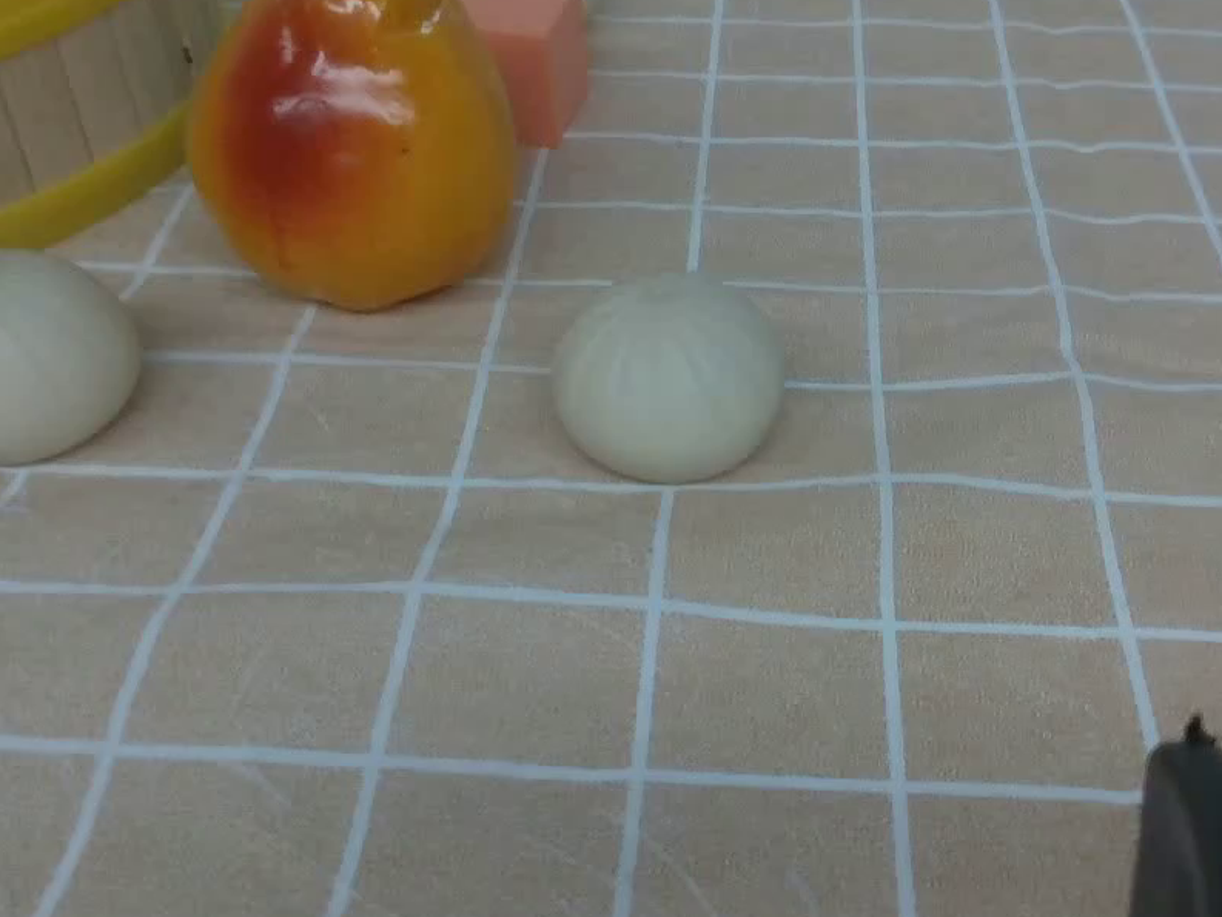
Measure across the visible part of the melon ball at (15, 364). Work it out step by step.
Actual size ≈ 4.8 cm
Endpoints: (15, 250), (15, 464)
Size in pixels = 464 − 250 = 214 px
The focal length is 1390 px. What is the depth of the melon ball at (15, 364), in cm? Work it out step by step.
Distance = focal length × actual size / size in pixels = 1390 × 4.8 / 214 = 31.2 cm
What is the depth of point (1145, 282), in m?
0.370
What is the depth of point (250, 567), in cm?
29.2
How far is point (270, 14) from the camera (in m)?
0.317
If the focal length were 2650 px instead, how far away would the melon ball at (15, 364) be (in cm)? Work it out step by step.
Distance = focal length × actual size / size in pixels = 2650 × 4.8 / 214 = 59.4 cm
